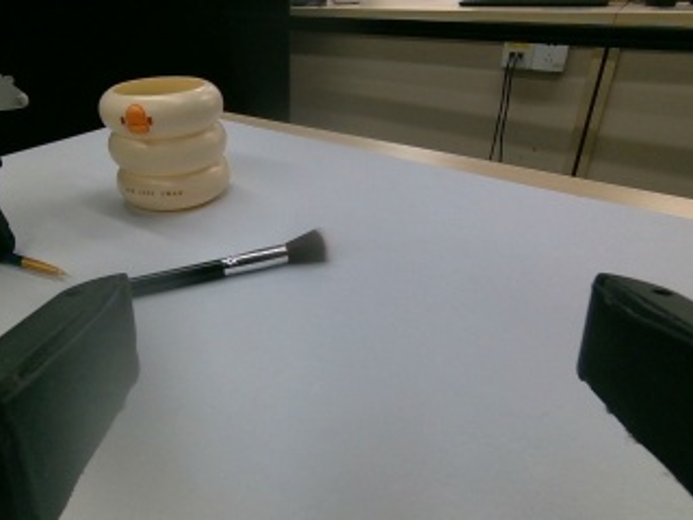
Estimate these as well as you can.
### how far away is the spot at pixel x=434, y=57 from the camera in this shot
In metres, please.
1.53 metres

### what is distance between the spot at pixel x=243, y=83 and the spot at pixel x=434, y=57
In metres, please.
0.62 metres

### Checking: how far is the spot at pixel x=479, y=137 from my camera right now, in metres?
1.56 metres

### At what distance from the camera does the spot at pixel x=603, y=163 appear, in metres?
1.44 metres

